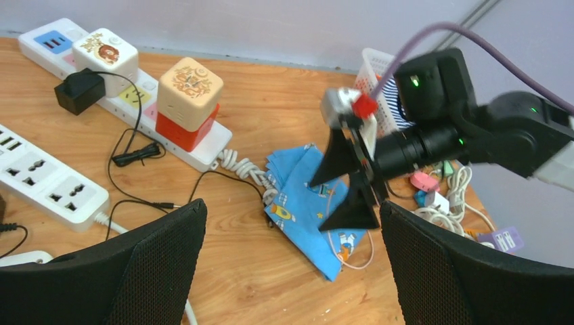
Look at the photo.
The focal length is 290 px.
Looking at the image, the white power strip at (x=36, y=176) is positioned relative to the tiger cube at (x=104, y=53) in this vertical direction: down.
Horizontally, the gripper falls on this side of the black plug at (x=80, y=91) in the photo: right
The black plug is the target; the vertical direction the white power strip needs to travel in the image is up.
As seen in the photo, from the gripper the white power strip is off to the left.
